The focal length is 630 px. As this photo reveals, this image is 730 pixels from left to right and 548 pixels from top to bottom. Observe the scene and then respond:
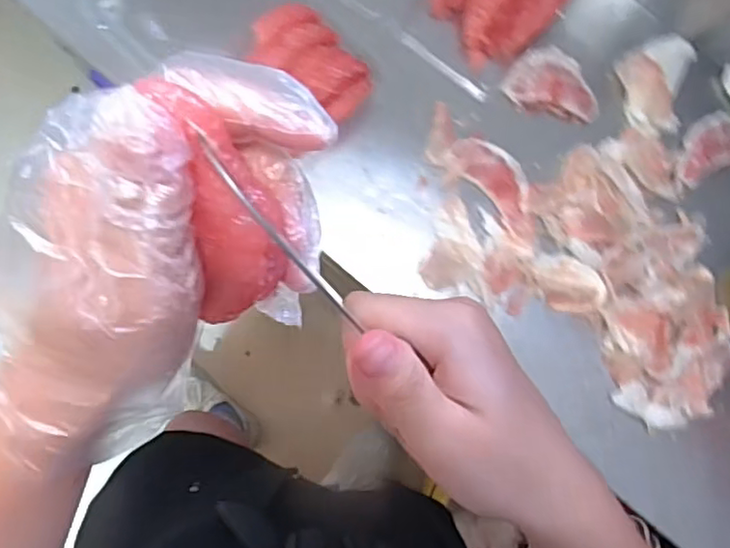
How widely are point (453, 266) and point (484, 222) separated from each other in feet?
0.176

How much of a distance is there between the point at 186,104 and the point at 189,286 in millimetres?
53

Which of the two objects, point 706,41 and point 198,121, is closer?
point 198,121

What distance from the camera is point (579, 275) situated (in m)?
0.602

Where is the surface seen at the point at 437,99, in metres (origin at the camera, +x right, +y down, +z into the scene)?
(0.071, -0.169, 0.607)

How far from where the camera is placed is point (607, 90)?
64.1 centimetres

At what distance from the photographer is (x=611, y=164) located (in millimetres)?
623

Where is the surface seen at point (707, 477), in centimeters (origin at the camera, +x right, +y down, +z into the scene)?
(34.2, 20.3, 61.4)

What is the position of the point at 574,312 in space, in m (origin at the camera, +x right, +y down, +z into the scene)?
(0.203, 0.037, 0.601)

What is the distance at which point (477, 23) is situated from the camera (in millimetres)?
622

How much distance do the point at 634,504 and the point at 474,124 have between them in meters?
0.409

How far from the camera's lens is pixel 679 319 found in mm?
612

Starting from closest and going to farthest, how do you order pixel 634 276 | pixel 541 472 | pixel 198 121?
pixel 198 121, pixel 541 472, pixel 634 276

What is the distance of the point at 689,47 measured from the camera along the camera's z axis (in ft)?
2.081

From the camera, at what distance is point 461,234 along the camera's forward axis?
23.77 inches

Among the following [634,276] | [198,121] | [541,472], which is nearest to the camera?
[198,121]

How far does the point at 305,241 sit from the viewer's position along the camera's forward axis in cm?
20.8

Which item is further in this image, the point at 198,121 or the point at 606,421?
the point at 606,421

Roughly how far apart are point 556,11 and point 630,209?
21.0 cm

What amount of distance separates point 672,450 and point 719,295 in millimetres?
163

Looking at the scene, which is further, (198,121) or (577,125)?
(577,125)

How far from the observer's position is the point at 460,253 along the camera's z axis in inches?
23.58

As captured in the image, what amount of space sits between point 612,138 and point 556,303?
0.589 ft
